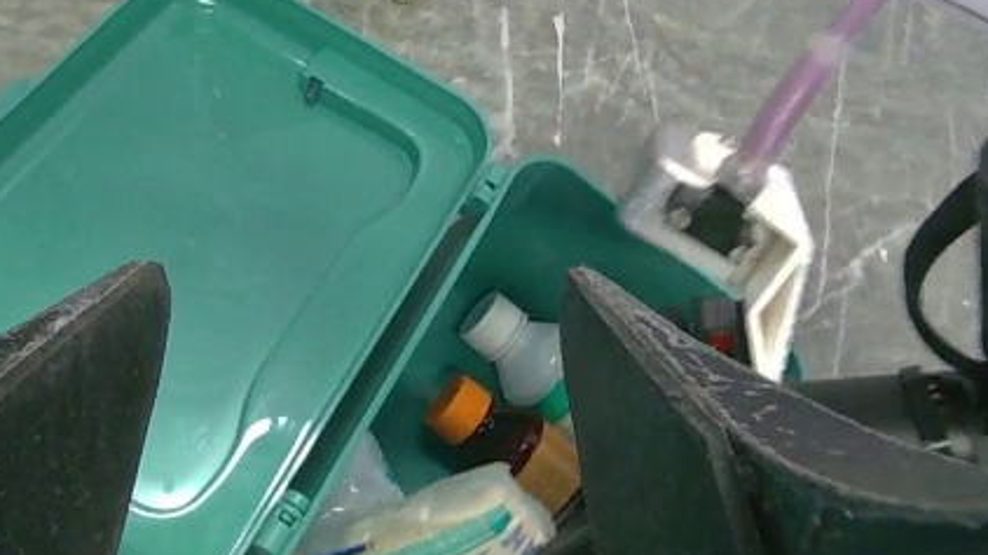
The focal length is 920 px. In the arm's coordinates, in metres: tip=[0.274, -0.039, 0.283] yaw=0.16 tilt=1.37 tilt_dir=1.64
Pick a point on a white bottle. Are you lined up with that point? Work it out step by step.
White bottle: pixel (523, 347)
Going straight down, the gripper lands at: (180, 468)
Offset right in the picture ≈ 0.163 m
Offset up in the picture ≈ 0.076 m
Picture right, in the arm's axes = (cos(yaw), sin(yaw)) = (cos(0.16), sin(0.16)) = (0.987, 0.159)
Picture up, in the arm's axes = (-sin(yaw), cos(yaw)) = (-0.159, 0.987)
Move = offset right × picture right + offset up × picture up = 0.163 × (0.987, 0.159) + 0.076 × (-0.159, 0.987) = (0.149, 0.101) m
Target = tip + move = (0.274, -0.039) + (0.149, 0.101) = (0.423, 0.062) m
Length of the move = √(0.149² + 0.101²) = 0.180 m
Lined up (within 0.02 m)? 0.180 ≥ 0.02, so no
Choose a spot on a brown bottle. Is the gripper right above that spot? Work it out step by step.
Brown bottle: pixel (490, 432)
Going straight down, the gripper lands at: (180, 468)
Offset right in the picture ≈ 0.146 m
Offset up in the picture ≈ 0.036 m
Picture right, in the arm's axes = (cos(yaw), sin(yaw)) = (cos(0.16), sin(0.16)) = (0.987, 0.159)
Picture up, in the arm's axes = (-sin(yaw), cos(yaw)) = (-0.159, 0.987)
Move = offset right × picture right + offset up × picture up = 0.146 × (0.987, 0.159) + 0.036 × (-0.159, 0.987) = (0.138, 0.059) m
Target = tip + move = (0.274, -0.039) + (0.138, 0.059) = (0.412, 0.020) m
Length of the move = √(0.138² + 0.059²) = 0.150 m
Lined up (within 0.02 m)? 0.150 ≥ 0.02, so no
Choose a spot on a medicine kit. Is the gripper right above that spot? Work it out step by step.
Medicine kit: pixel (319, 197)
Going straight down, the gripper lands at: (180, 468)
Offset right in the picture ≈ 0.043 m
Offset up in the picture ≈ 0.107 m
Picture right, in the arm's axes = (cos(yaw), sin(yaw)) = (cos(0.16), sin(0.16)) = (0.987, 0.159)
Picture up, in the arm's axes = (-sin(yaw), cos(yaw)) = (-0.159, 0.987)
Move = offset right × picture right + offset up × picture up = 0.043 × (0.987, 0.159) + 0.107 × (-0.159, 0.987) = (0.025, 0.112) m
Target = tip + move = (0.274, -0.039) + (0.025, 0.112) = (0.299, 0.073) m
Length of the move = √(0.025² + 0.112²) = 0.115 m
Lined up (within 0.02 m)? 0.115 ≥ 0.02, so no
